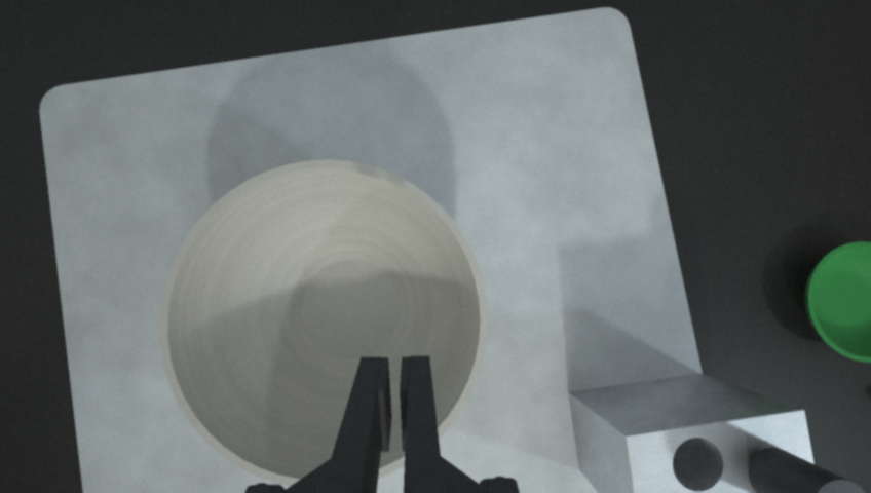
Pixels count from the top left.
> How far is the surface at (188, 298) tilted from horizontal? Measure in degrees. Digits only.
82
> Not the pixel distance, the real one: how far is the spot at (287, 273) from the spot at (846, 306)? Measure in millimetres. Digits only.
377
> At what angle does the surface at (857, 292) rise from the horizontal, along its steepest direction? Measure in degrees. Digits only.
0
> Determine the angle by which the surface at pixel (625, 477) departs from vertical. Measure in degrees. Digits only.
0
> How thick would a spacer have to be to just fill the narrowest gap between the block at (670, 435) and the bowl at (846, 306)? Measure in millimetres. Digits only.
73
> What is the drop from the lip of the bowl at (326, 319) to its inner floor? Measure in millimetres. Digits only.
75
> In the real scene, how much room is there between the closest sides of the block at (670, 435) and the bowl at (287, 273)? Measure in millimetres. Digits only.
76
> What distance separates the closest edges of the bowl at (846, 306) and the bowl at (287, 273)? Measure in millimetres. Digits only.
223
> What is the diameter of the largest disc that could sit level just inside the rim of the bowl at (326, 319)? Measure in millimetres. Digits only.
149
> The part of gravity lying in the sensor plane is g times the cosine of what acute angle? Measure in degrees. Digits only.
85
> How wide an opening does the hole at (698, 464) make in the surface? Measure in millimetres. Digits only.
25
